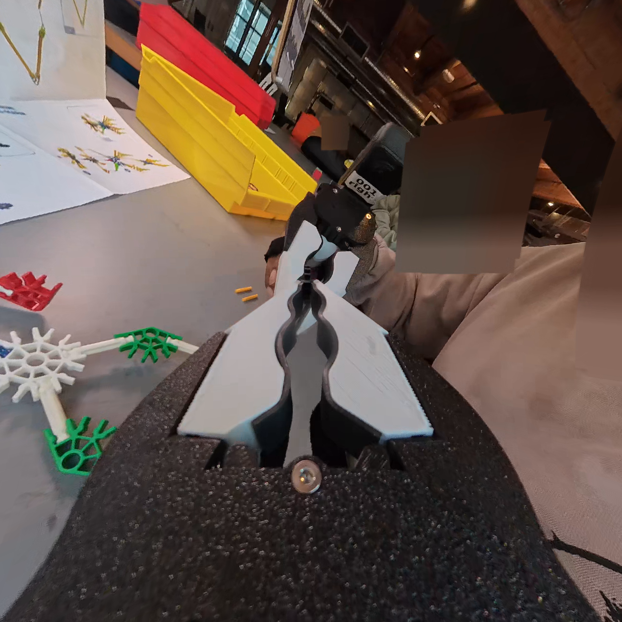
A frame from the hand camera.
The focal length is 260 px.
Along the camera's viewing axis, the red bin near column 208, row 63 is 575 mm out.
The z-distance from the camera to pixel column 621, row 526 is 156 mm.
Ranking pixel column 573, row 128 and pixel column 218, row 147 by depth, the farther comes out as pixel column 573, row 128.
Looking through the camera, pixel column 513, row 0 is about 2581 mm away.
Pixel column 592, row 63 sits 2800 mm from the camera.
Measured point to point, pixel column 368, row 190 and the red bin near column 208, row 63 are 603 mm apart.
